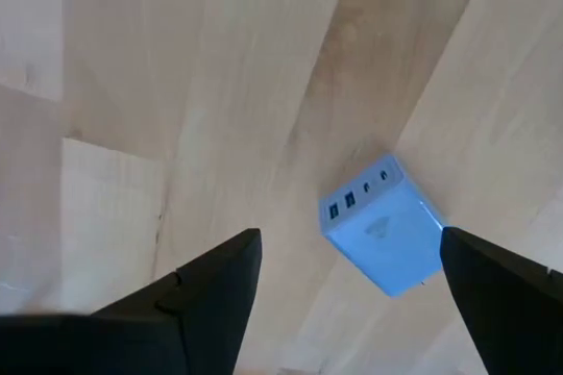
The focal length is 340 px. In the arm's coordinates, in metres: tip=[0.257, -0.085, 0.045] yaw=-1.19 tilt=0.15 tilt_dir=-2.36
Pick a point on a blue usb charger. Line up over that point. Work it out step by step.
Blue usb charger: at (384, 226)
Going straight down, the gripper lands at: (337, 164)
Gap right in the image ≈ 0.019 m
Gap up in the image ≈ -0.018 m
Image right, in the arm's axes = (cos(yaw), sin(yaw)) = (cos(-1.19), sin(-1.19)) = (0.372, -0.928)
Image up, in the arm's axes = (-sin(yaw), cos(yaw)) = (0.928, 0.372)
Move = gap right · image right + gap up · image up = 0.019 · (0.372, -0.928) + (-0.018) · (0.928, 0.372) = (-0.010, -0.024) m
New position = tip + move = (0.257, -0.085) + (-0.010, -0.024) = (0.247, -0.109) m
Length of the move = √((-0.010)² + (-0.024)²) = 0.026 m
Lined up to begin with (within 0.02 m)? 0.026 ≥ 0.02, so no
